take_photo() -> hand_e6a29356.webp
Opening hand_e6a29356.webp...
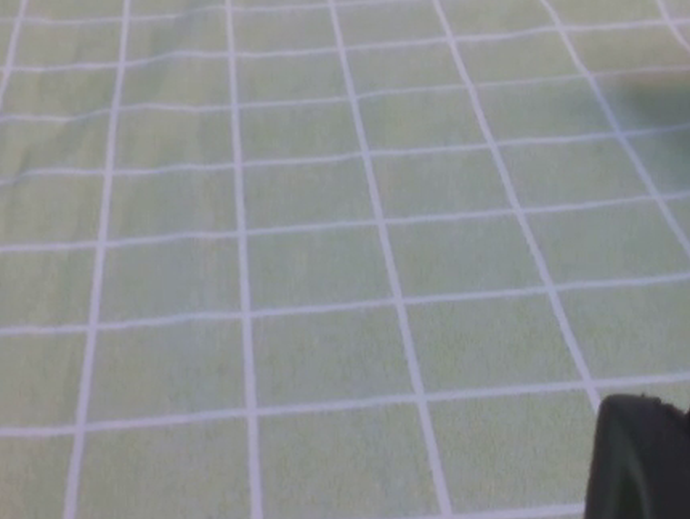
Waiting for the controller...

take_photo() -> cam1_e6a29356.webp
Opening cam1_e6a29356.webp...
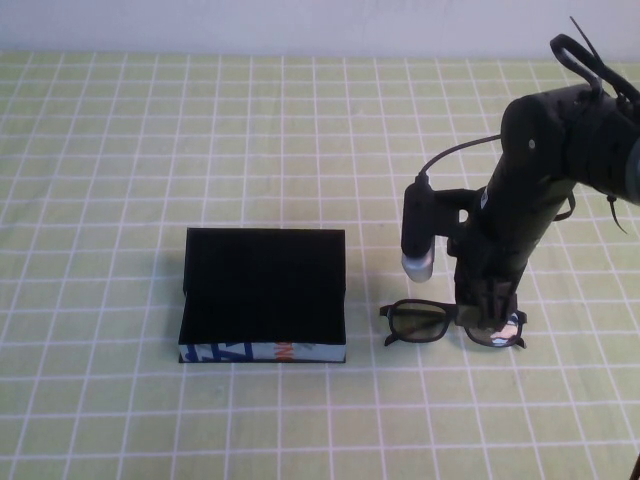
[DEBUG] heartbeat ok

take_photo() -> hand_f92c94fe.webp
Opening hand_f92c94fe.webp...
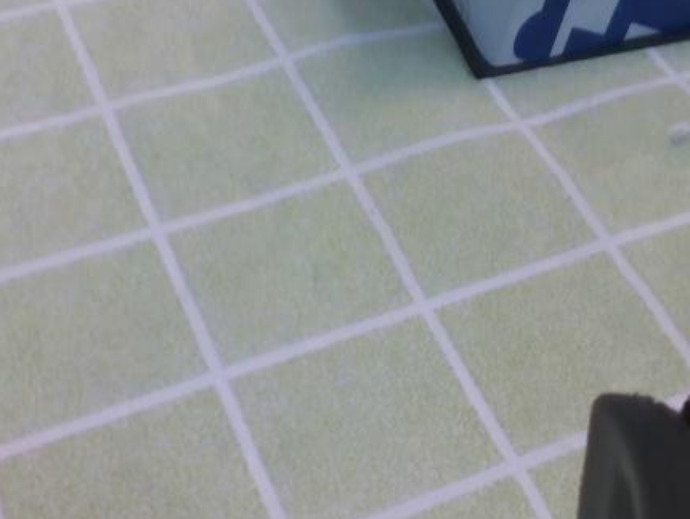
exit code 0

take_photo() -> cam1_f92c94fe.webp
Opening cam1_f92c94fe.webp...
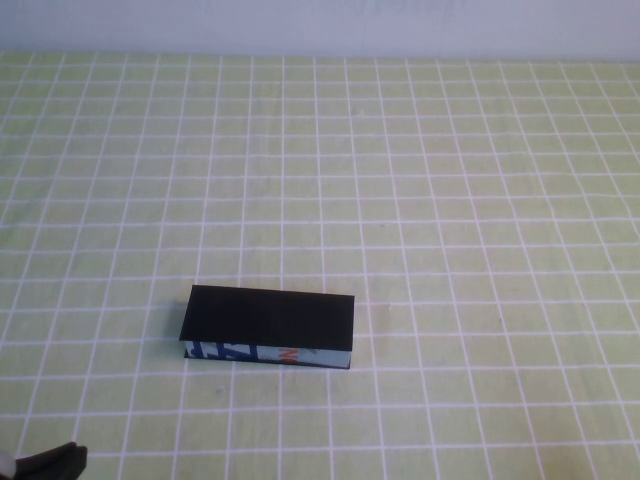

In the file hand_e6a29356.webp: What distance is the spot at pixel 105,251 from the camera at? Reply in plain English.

The z-distance from the camera to the spot at pixel 105,251 is 330 millimetres.

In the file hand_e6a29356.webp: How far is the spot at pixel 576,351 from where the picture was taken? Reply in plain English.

The photo places the spot at pixel 576,351 at a depth of 293 millimetres.

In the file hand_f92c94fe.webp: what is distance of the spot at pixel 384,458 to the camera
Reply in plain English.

From where the picture was taken, the spot at pixel 384,458 is about 194 millimetres away.

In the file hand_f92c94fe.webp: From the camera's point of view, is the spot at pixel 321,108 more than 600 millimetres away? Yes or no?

No.

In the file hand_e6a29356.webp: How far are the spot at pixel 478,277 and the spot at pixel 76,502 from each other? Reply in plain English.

The vector from the spot at pixel 478,277 to the spot at pixel 76,502 has a length of 143 millimetres.

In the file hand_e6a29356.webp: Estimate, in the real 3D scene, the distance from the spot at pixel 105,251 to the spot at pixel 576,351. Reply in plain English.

Measured in 3D, the distance from the spot at pixel 105,251 to the spot at pixel 576,351 is 158 millimetres.

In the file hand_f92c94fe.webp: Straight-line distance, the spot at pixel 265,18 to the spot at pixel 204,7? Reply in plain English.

The distance separating the spot at pixel 265,18 and the spot at pixel 204,7 is roughly 17 millimetres.

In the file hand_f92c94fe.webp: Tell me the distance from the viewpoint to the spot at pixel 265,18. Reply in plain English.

The spot at pixel 265,18 sits 263 millimetres from the camera.

